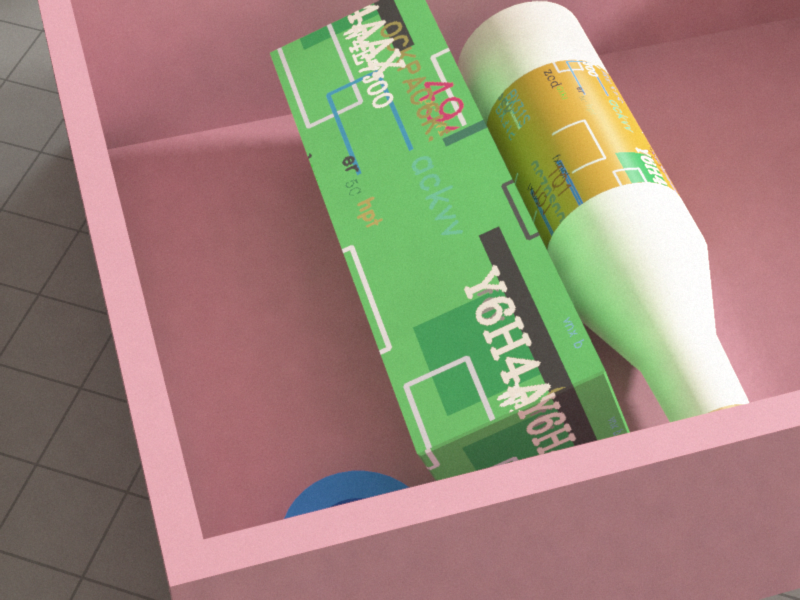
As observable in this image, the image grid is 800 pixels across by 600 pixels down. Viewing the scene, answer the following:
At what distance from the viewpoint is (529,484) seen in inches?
15.94

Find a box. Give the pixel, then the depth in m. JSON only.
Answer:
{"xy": [442, 246], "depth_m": 0.507}

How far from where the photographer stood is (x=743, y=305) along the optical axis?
1.966 ft

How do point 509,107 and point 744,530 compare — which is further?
point 509,107

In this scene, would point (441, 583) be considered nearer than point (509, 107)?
Yes

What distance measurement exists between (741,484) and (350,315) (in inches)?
8.03

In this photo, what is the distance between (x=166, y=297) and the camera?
23.40 inches

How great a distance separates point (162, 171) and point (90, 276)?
0.065 m

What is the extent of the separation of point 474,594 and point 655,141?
29.0 centimetres

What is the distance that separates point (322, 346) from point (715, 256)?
0.177 m

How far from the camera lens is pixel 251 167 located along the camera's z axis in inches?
25.31

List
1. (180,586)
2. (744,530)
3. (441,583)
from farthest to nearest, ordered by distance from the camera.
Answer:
(744,530)
(441,583)
(180,586)

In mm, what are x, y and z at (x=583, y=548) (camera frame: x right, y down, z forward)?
(57, 77, 440)

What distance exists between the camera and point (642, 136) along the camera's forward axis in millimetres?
590

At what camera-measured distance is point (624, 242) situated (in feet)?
1.784

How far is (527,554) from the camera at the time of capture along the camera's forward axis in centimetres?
43.2

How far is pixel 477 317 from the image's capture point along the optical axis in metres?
0.486

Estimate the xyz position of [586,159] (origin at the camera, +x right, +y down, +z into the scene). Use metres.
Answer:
(0.075, -0.056, 0.569)
